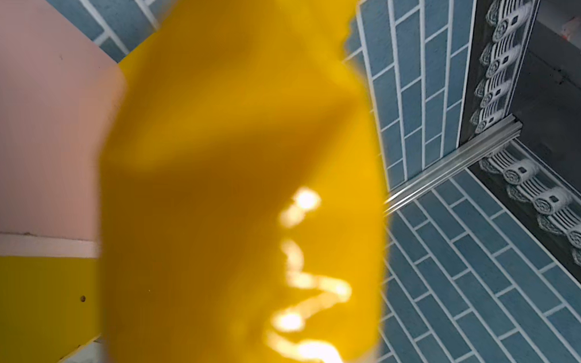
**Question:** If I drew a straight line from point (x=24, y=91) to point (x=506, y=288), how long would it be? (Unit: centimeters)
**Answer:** About 82.0 centimeters

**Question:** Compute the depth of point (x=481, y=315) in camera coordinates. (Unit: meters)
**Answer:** About 0.759 meters

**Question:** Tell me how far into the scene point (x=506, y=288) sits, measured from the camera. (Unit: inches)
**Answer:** About 30.3 inches

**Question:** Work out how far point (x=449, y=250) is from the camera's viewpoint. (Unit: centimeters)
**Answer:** About 83.3 centimeters

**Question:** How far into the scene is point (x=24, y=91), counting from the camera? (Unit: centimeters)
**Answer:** About 18.7 centimeters

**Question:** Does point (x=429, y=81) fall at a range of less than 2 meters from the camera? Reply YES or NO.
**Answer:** YES

